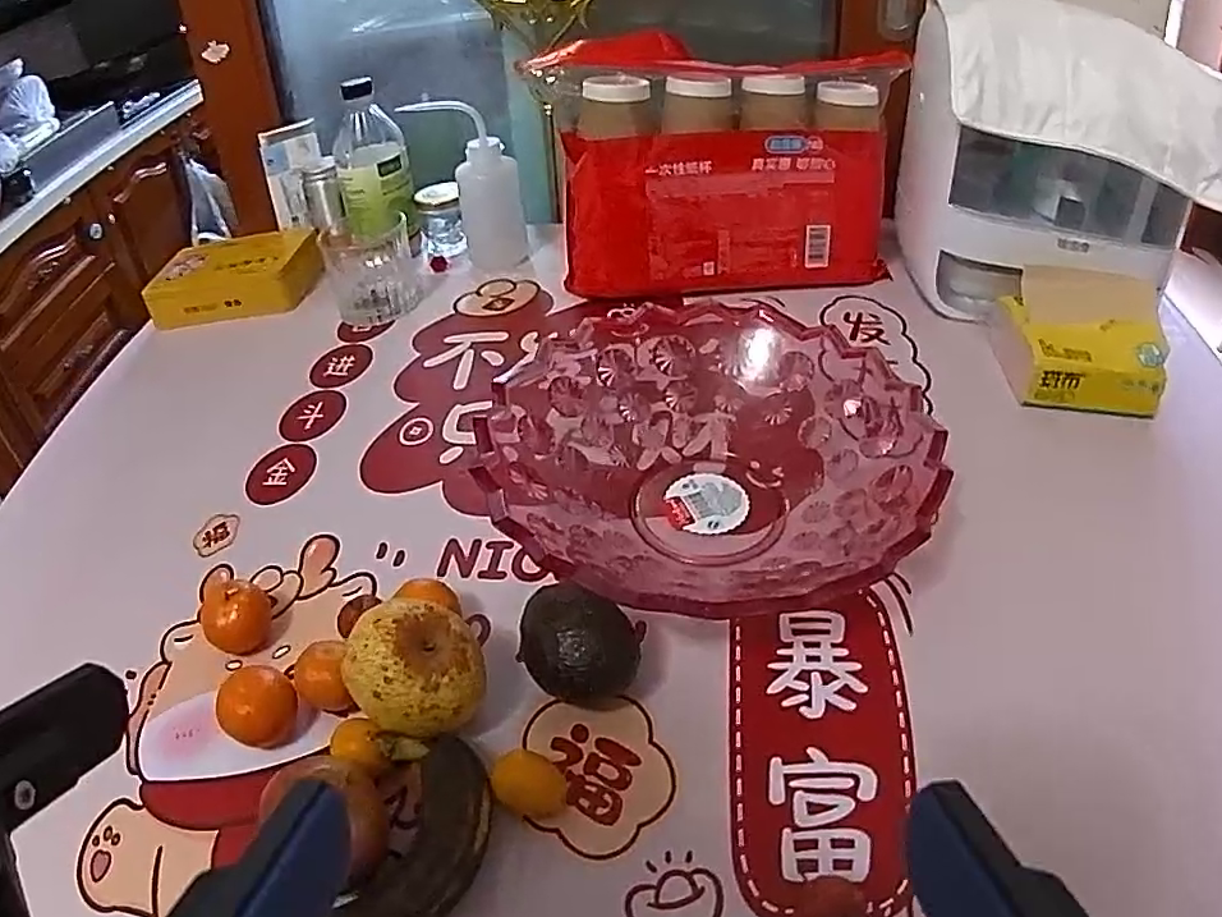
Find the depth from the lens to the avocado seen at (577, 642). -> The distance between the lens and the avocado seen at (577, 642) is 376 millimeters.
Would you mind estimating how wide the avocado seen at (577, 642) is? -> To grasp the avocado seen at (577, 642), the gripper must open about 64 millimeters.
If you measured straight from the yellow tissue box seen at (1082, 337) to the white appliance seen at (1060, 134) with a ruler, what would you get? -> The actual distance between the yellow tissue box seen at (1082, 337) and the white appliance seen at (1060, 134) is close to 165 millimeters.
